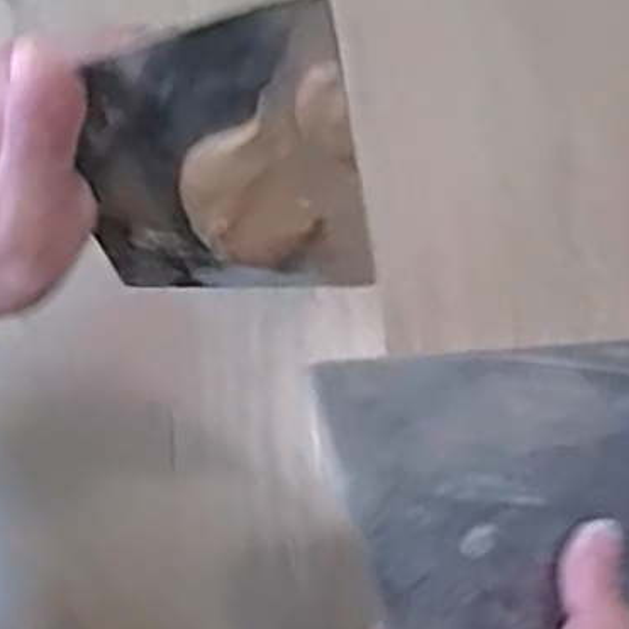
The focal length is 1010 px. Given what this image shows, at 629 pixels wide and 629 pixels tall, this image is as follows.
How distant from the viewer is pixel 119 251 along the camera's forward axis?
0.358m

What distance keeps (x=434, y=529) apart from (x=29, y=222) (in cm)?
15.8

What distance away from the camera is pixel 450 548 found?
323 millimetres

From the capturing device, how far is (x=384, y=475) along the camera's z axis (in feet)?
1.049

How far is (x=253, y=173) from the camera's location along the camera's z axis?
0.311 metres

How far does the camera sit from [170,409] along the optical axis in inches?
28.67

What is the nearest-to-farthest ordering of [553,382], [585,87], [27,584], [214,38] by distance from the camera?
[214,38]
[553,382]
[27,584]
[585,87]

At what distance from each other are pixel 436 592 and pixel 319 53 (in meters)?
0.167

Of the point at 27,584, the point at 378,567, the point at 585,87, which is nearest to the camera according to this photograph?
the point at 378,567

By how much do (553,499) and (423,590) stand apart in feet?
0.179

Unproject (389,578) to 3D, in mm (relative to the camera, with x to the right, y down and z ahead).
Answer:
(23, 81, 314)

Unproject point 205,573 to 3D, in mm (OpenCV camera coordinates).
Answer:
(-76, 181, 705)

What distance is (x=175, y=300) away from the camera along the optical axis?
732mm

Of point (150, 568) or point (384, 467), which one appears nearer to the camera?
point (384, 467)

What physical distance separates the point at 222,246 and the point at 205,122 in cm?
5.3

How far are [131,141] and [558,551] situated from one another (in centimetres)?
18.8

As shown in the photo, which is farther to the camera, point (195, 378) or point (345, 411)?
point (195, 378)

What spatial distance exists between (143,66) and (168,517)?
0.492 meters

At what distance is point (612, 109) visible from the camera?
0.878 meters

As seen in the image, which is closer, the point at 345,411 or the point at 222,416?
the point at 345,411

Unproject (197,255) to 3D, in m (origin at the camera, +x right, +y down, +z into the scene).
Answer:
(-0.042, -0.021, 0.361)

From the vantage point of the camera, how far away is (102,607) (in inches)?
27.50

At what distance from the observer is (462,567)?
12.73 inches
